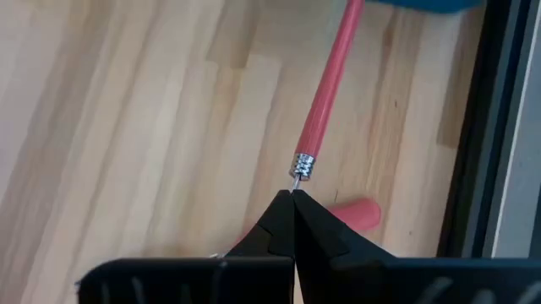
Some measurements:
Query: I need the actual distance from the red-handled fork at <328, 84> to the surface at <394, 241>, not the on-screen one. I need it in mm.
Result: 121 mm.
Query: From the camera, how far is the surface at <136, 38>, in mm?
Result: 177 mm.
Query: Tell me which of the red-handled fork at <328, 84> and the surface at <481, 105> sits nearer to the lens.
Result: The red-handled fork at <328, 84>.
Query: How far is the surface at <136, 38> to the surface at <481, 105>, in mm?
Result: 231 mm.
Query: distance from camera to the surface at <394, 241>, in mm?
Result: 180 mm.
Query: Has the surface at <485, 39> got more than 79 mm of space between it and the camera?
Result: Yes.
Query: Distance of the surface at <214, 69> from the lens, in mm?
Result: 179 mm.
